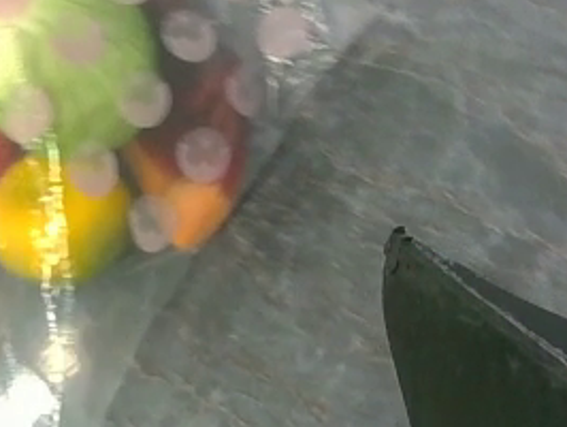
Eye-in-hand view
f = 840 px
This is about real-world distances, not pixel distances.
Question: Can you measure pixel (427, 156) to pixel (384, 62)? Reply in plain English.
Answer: Looks like 5.8 centimeters.

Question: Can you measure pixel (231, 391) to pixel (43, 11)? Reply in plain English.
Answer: Looks like 20.7 centimeters.

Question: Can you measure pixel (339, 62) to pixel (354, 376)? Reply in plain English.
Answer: Looks like 16.7 centimeters.

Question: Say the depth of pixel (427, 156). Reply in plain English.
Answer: Roughly 44.7 centimeters.

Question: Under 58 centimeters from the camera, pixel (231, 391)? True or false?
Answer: true

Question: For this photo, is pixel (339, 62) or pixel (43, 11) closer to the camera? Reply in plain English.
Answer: Pixel (43, 11) is the nearer one.

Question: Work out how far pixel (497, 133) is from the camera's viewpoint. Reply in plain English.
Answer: Looks like 44.6 centimeters.

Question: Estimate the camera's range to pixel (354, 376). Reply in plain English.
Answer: It's about 42.3 centimeters away.

